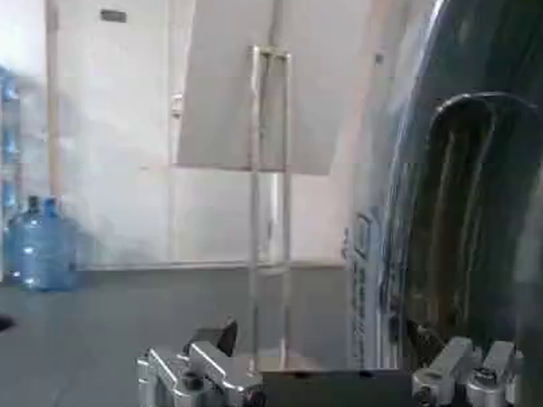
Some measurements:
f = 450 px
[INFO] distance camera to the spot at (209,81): 130.2cm
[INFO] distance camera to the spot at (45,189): 281.4cm
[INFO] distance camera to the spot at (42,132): 280.6cm
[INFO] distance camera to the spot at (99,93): 286.9cm
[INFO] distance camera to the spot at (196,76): 128.7cm
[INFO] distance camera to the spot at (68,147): 283.9cm
